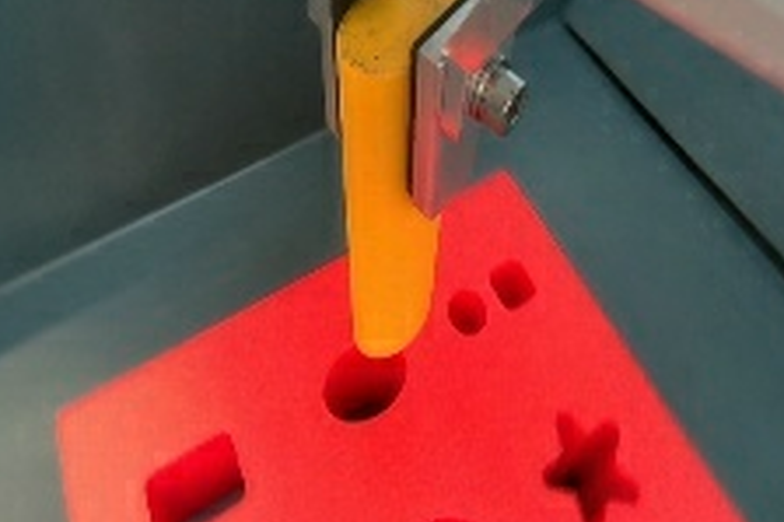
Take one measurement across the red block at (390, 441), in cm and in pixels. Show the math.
True size ~ 25.2 cm
Edges: (61, 441), (684, 441)
Size in the image = 684 - 61 = 623 px
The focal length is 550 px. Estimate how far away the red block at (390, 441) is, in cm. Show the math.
Depth = focal length * true size / size in the image = 550 * 25.2 / 623 = 22.2 cm
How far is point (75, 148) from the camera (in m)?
0.29
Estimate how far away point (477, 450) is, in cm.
21.9
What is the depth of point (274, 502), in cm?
20.8
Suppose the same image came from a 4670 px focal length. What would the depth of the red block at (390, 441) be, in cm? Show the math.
Depth = focal length * true size / size in the image = 4670 * 25.2 / 623 = 188.9 cm
